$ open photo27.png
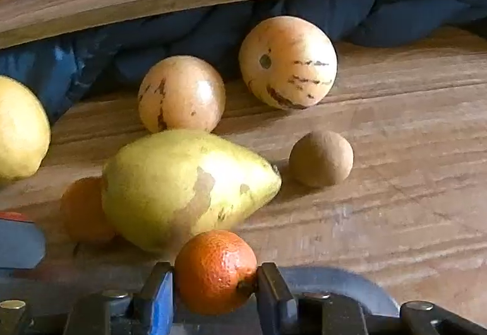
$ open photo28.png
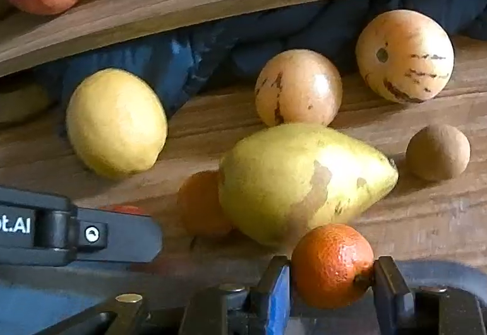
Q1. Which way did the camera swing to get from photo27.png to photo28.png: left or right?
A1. left

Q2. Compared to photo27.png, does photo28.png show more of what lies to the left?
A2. yes

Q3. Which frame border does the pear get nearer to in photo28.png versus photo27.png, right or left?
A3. right

